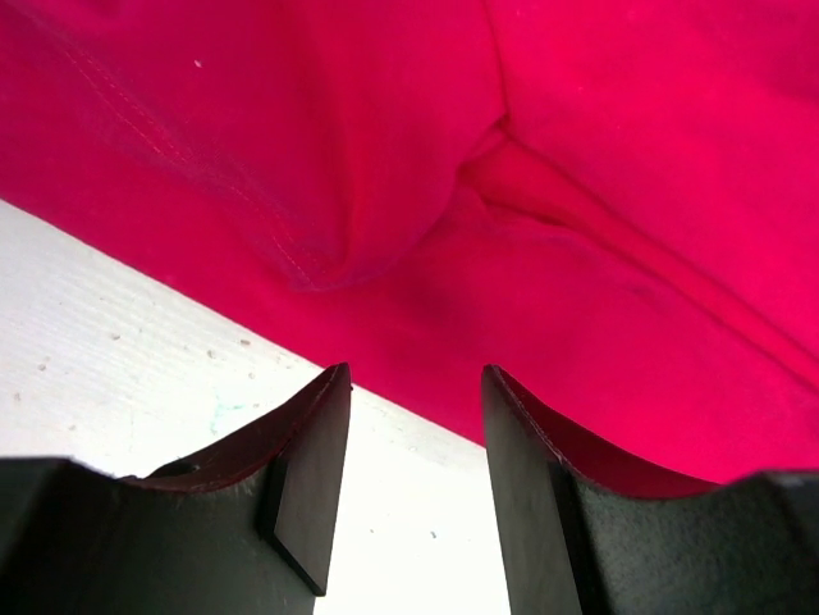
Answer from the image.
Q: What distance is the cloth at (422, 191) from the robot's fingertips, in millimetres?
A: 59 millimetres
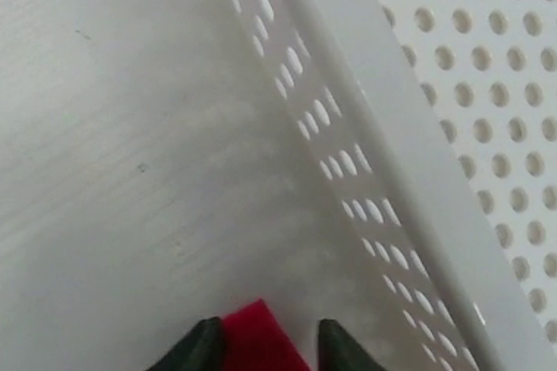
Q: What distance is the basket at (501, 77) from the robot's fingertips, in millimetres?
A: 105 millimetres
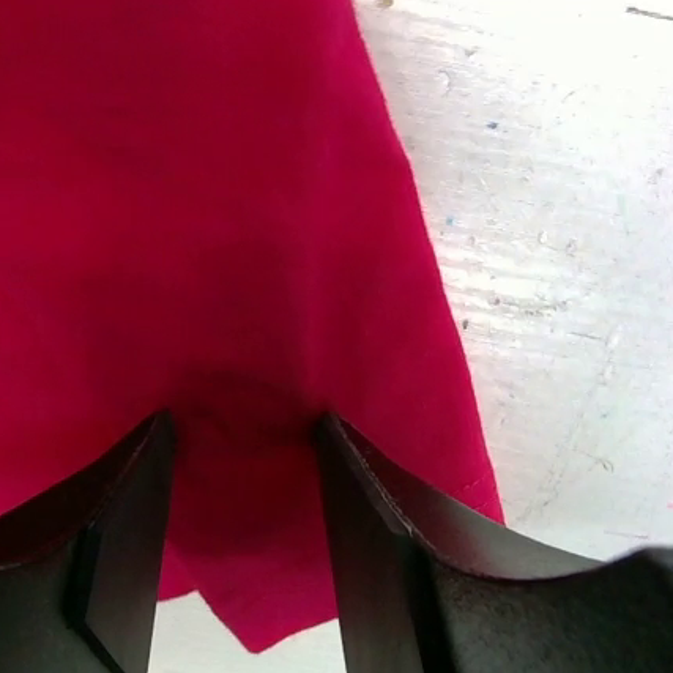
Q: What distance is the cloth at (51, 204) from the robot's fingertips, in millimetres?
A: 67 millimetres
